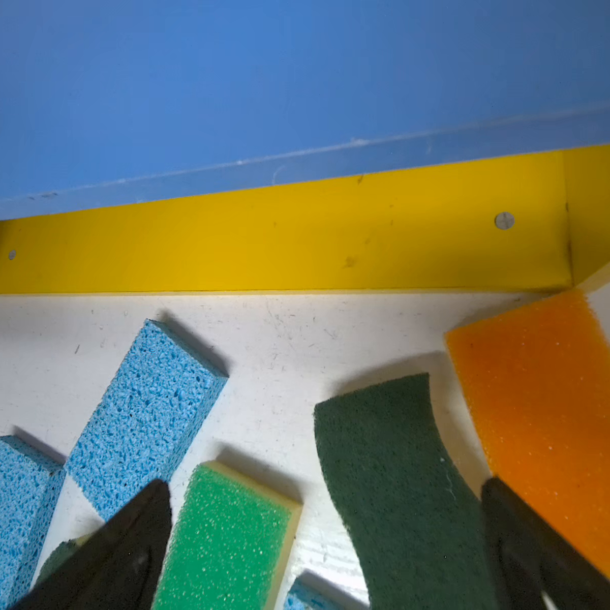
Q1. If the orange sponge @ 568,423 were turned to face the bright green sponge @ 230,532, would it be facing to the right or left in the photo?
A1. left

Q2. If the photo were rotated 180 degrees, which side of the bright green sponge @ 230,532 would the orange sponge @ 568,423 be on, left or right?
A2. left

